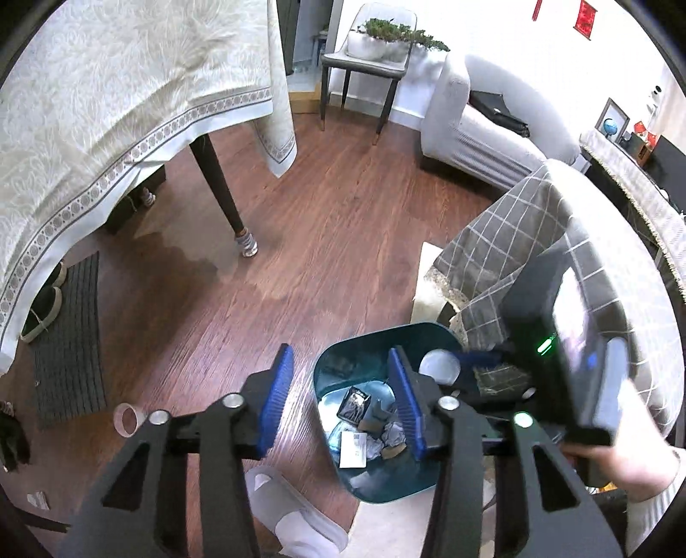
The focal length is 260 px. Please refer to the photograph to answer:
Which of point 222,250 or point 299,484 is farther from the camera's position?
point 222,250

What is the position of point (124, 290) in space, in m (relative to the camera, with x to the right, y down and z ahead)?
(-0.654, 0.018, 0.598)

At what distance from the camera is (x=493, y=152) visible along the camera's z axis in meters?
0.895

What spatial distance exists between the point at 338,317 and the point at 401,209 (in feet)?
1.692

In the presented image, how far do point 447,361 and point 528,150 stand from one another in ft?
3.776

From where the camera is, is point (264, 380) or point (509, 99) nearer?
point (264, 380)

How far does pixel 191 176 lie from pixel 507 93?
5.585 ft

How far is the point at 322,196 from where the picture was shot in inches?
36.41

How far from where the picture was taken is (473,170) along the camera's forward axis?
1.011m

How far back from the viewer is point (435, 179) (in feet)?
3.689

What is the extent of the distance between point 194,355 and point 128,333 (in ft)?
0.746

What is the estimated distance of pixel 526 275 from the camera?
12.5 cm

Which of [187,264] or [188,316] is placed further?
[187,264]

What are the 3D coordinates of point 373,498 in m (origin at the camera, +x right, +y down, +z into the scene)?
(0.040, 0.260, 0.239)

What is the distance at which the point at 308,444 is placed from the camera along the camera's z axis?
0.492 m

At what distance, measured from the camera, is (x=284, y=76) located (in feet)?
1.130

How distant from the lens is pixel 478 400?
0.161 m
